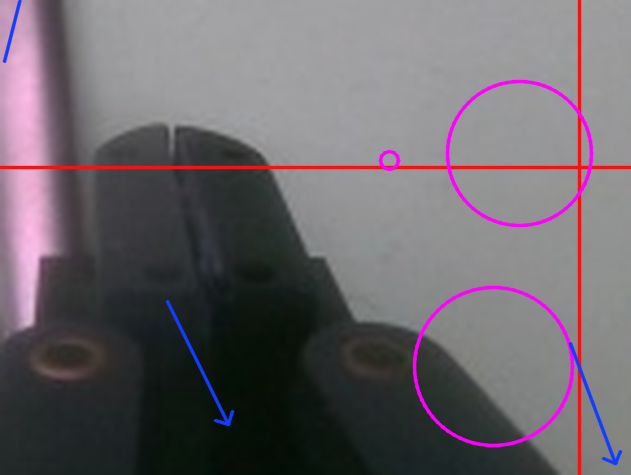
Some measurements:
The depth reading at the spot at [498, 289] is 12.5 centimetres.
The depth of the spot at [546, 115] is 13.4 centimetres.
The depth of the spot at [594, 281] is 13.0 centimetres.
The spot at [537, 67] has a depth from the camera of 13.6 centimetres.
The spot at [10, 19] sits 11.2 centimetres from the camera.
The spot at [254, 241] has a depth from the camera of 8.2 centimetres.
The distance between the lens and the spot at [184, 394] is 7.6 centimetres.
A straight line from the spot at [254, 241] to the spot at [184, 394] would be 1.4 centimetres long.
